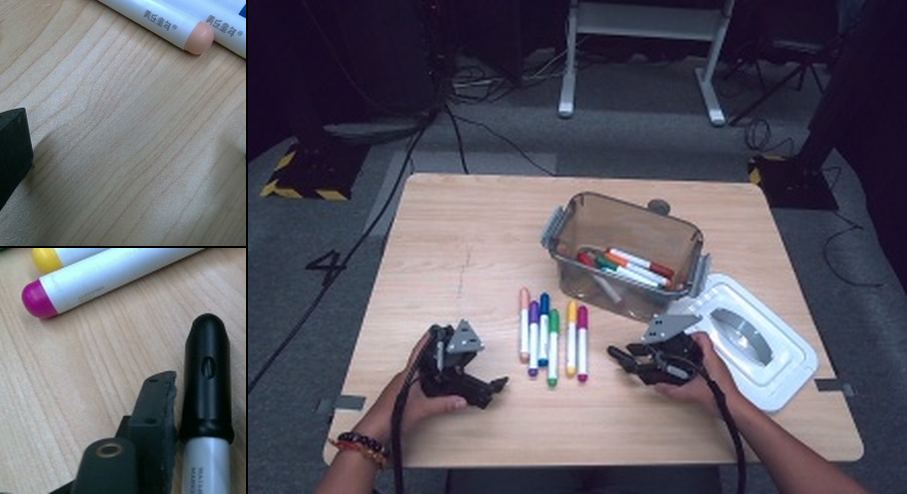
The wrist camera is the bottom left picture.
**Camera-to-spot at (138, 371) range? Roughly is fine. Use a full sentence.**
The distance between the lens and the spot at (138, 371) is 121 mm.

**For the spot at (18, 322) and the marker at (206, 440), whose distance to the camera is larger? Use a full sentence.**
Seen from the camera, of the spot at (18, 322) and the marker at (206, 440) the further one is the spot at (18, 322).

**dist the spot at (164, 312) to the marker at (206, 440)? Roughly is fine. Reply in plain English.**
Straight-line distance, the spot at (164, 312) to the marker at (206, 440): 67 mm.

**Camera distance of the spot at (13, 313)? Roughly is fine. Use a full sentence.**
The spot at (13, 313) sits 143 mm from the camera.

